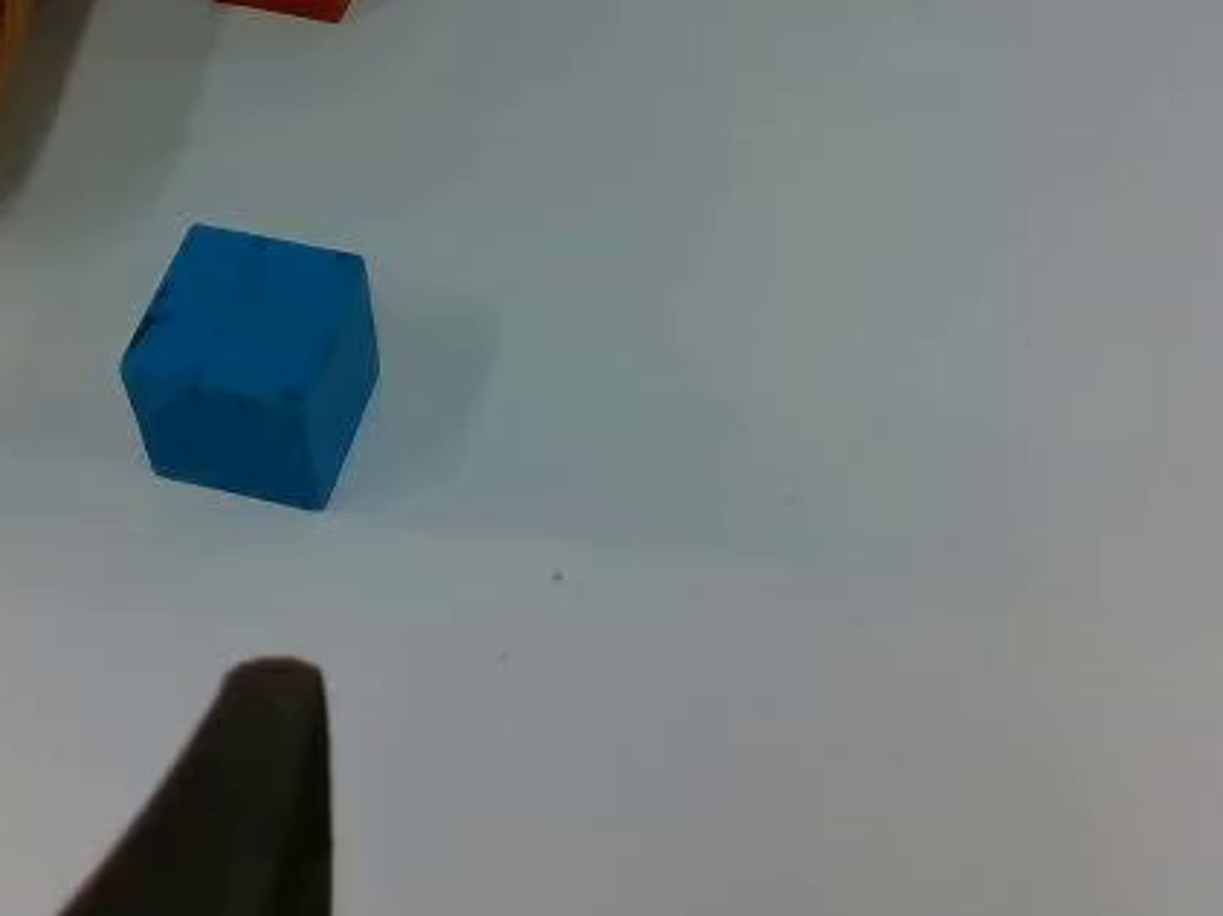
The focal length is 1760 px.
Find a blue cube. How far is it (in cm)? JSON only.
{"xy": [253, 355], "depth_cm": 43.0}
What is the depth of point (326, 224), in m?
0.53
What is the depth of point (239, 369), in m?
0.43
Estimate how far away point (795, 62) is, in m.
0.55
